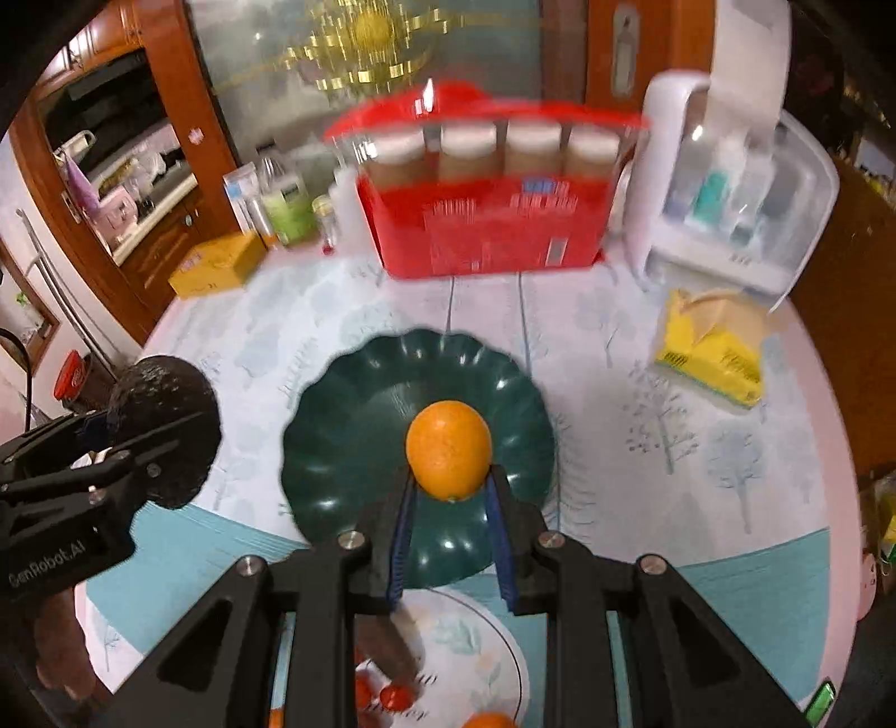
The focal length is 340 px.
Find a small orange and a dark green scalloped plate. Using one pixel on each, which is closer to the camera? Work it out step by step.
Small orange: pixel (449, 441), depth ~ 10.9 cm
Dark green scalloped plate: pixel (343, 441), depth ~ 31.0 cm
Comparison: 10.9 < 31.0
Closer: small orange
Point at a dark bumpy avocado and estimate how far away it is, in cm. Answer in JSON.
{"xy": [160, 390], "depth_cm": 10.1}
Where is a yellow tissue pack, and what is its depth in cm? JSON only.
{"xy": [710, 340], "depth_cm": 26.8}
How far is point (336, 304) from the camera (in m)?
0.418
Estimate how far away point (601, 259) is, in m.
0.425
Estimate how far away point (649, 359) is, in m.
0.332
